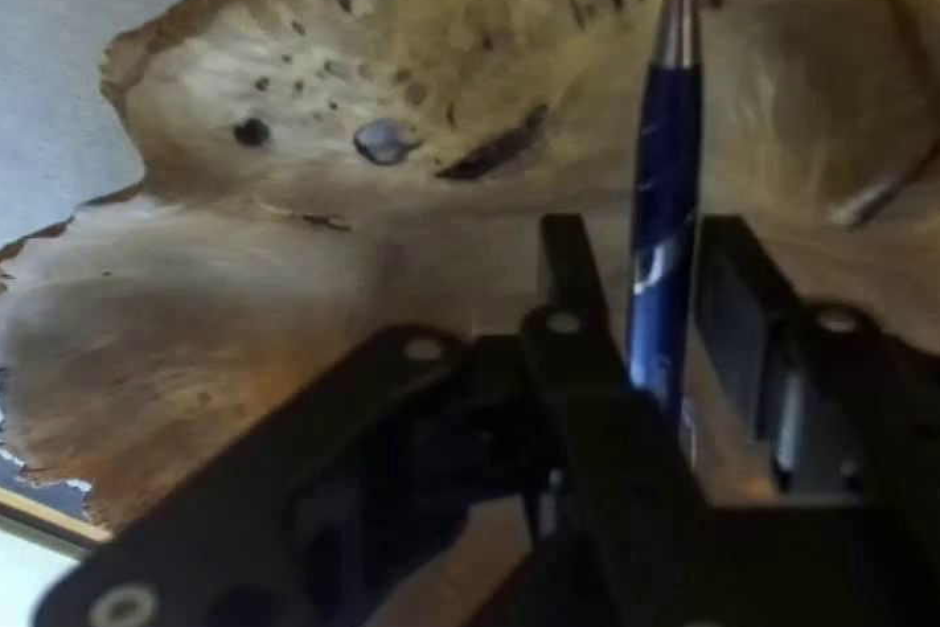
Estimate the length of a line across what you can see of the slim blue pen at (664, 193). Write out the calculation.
Physical size ≈ 1.0 cm
Opposite edges: (634, 192), (699, 196)
Size in pixels = sqrt((699 - 634)^2 + (196 - 192)^2) = 65 px
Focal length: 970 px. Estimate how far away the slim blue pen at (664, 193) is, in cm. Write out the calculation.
Depth = focal length * physical size / size in pixels = 970 * 1.0 / 65 = 14.9 cm
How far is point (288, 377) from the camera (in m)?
0.22
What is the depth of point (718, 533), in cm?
8.3
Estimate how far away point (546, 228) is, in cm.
16.1
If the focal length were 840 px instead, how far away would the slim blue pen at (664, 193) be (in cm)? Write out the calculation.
Depth = focal length * physical size / size in pixels = 840 * 1.0 / 65 = 12.9 cm
